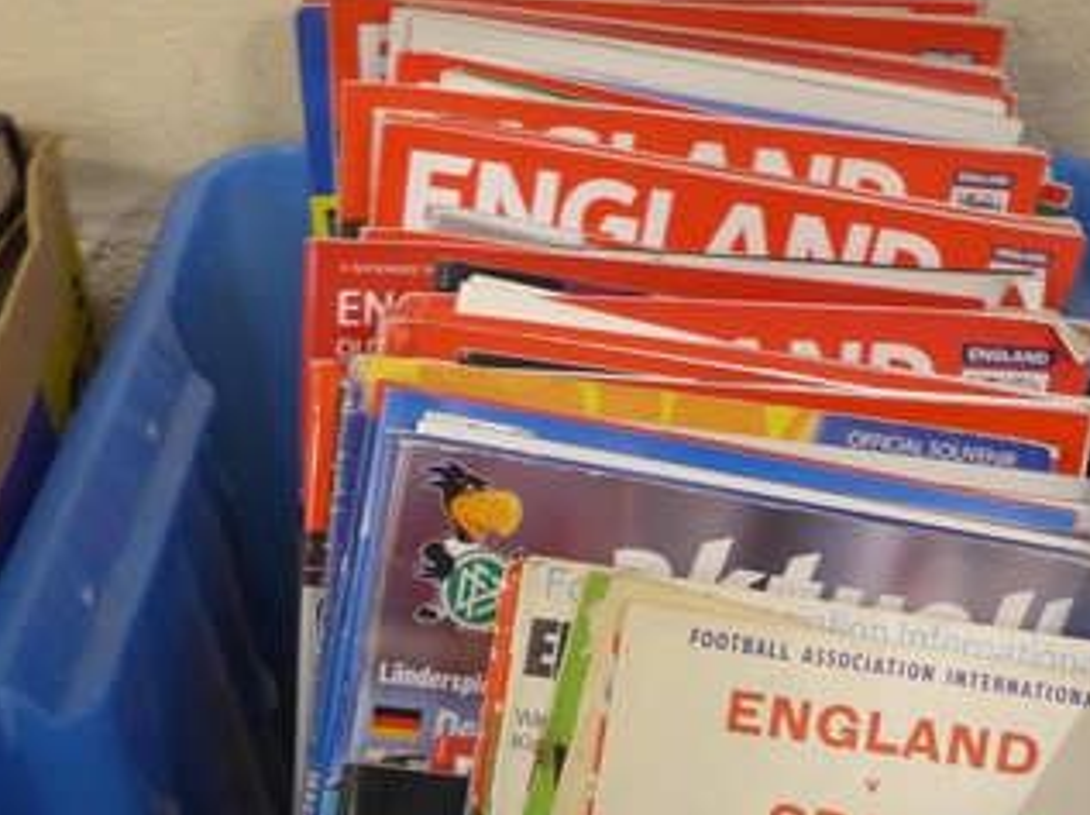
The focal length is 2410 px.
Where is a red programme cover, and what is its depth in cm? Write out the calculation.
Position in the image: (692, 208)
Opposite edges: (383, 159), (1077, 256)
Span in pixels = sqrt((1077 - 383)^2 + (256 - 159)^2) = 701 px
Actual span ≈ 22.0 cm
Depth = focal length * actual span / span in pixels = 2410 * 22.0 / 701 = 75.6 cm
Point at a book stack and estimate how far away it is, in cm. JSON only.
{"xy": [706, 569], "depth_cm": 69.9}
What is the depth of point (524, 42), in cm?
78.0
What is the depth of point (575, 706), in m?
0.678
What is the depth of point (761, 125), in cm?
76.1
